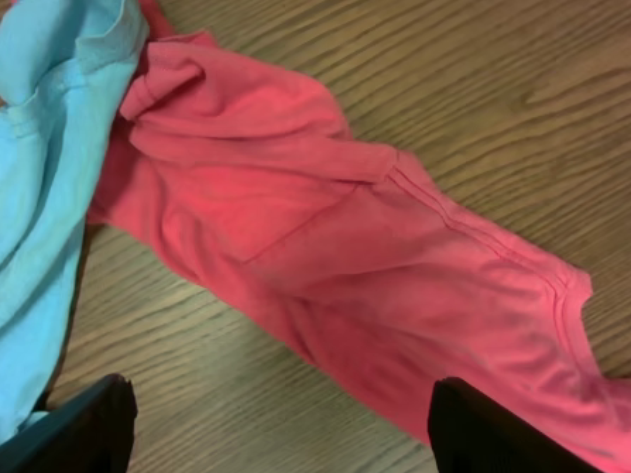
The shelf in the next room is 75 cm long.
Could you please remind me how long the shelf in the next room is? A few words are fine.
It is 75 cm long
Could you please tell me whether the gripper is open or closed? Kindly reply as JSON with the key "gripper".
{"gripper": "open"}
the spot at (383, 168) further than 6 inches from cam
Yes
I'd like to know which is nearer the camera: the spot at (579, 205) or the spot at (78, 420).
The spot at (78, 420)
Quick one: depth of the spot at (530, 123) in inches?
12.6 inches
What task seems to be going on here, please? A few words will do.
Folding or sorting clothes
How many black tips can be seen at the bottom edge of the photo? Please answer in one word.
Two
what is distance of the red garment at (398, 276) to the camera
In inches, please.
12.1 inches
